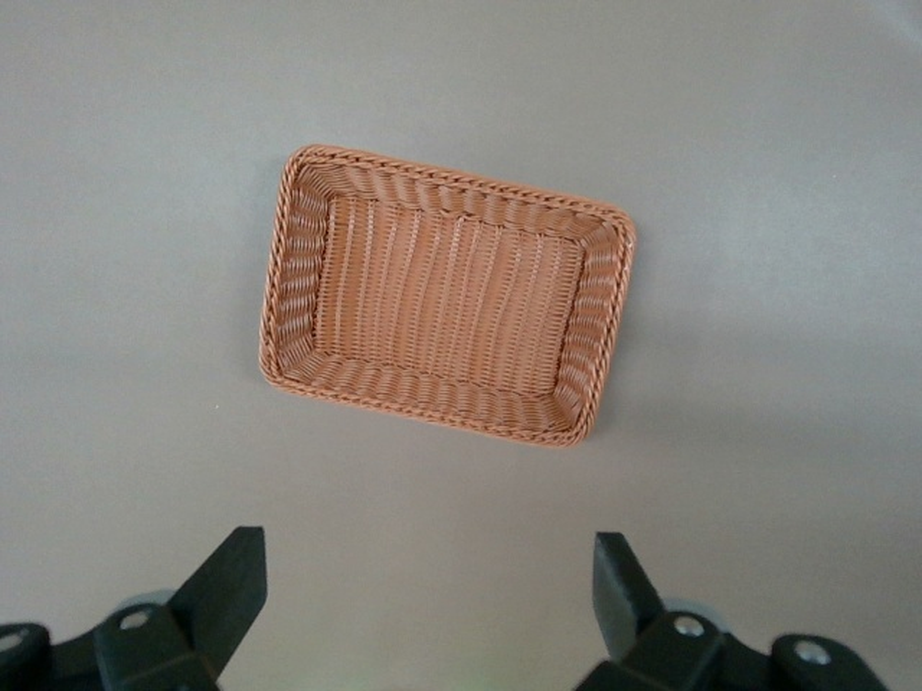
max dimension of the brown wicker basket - 0.344 metres
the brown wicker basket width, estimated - 0.243 metres
